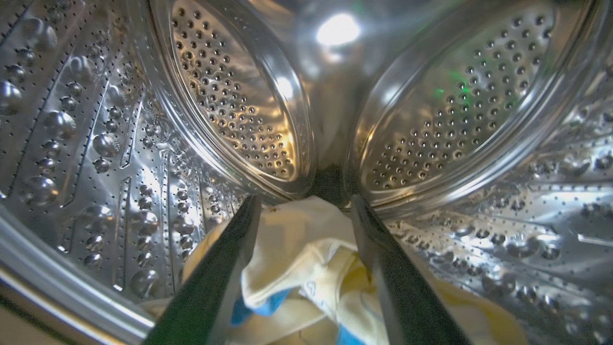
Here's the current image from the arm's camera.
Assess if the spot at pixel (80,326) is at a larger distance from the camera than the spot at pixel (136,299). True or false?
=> false
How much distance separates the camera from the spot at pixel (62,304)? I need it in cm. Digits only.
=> 10.8
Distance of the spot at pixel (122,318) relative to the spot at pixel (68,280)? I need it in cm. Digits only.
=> 3.5
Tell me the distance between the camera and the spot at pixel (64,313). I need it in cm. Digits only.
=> 10.8
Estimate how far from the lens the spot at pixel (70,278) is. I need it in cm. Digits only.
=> 11.8
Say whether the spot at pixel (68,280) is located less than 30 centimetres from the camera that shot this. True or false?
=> true
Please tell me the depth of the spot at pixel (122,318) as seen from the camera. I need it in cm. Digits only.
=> 12.6
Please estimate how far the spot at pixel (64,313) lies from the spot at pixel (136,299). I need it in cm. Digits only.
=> 3.5
